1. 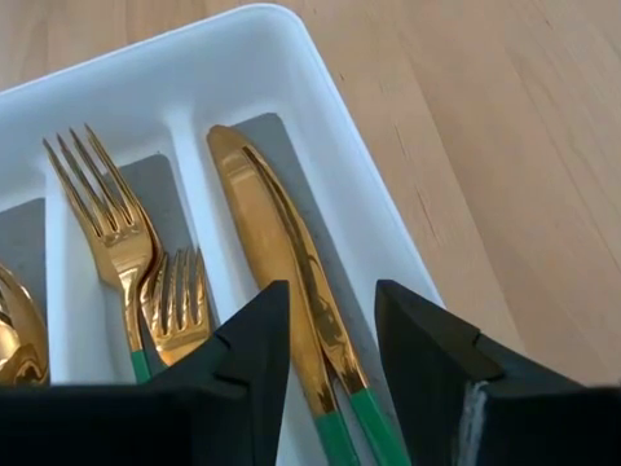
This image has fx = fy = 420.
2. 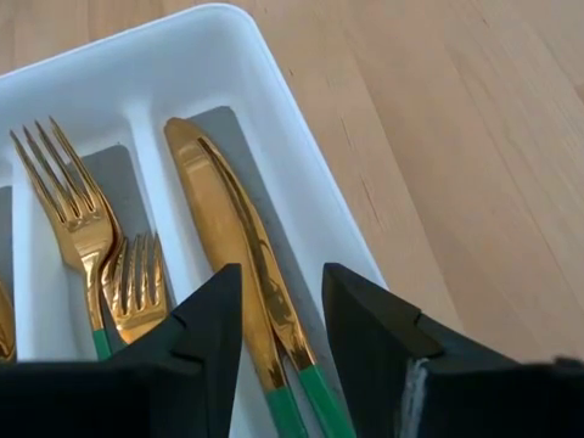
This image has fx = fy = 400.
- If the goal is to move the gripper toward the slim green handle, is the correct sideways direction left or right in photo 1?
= left
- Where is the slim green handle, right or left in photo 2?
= left
